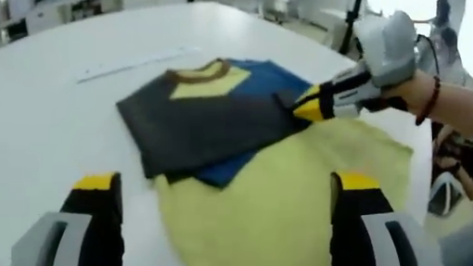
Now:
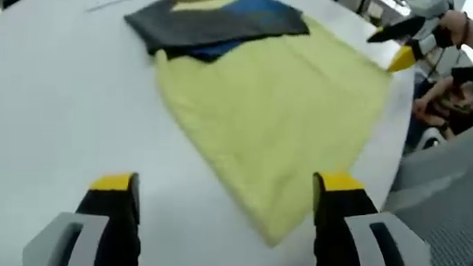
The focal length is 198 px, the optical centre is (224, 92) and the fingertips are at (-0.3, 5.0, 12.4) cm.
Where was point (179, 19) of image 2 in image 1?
[181, 117]
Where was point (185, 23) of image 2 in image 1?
[188, 124]
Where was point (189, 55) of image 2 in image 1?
[195, 177]
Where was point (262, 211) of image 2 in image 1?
out of view
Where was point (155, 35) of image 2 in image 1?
[152, 145]
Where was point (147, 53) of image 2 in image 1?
[144, 170]
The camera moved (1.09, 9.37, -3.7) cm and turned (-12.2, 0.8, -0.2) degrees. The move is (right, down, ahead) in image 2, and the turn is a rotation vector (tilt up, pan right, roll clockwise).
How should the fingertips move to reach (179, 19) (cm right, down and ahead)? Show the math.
In image 1: (181, 117)
Lens distortion: too large to triangulate
Depth ≈ 30.1 cm
Right of the camera ≈ -7.4 cm
Down from the camera ≈ -11.8 cm
From the fingertips = (right, down, depth) − fingertips = (-7.4, -11.8, 30.1) − (-0.3, 5.0, 12.4) = (-7.1, -16.8, 17.7) cm
Between the fingers? no
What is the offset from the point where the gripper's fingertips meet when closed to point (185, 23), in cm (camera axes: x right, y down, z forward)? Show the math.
In image 1: (188, 124)
Lens distortion: too large to triangulate
Depth ≈ 29.2 cm
Right of the camera ≈ -6.2 cm
Down from the camera ≈ -10.8 cm
From the fingertips = (right, down, depth) − fingertips = (-6.2, -10.8, 29.2) − (-0.3, 5.0, 12.4) = (-5.9, -15.8, 16.8) cm
Between the fingers? no
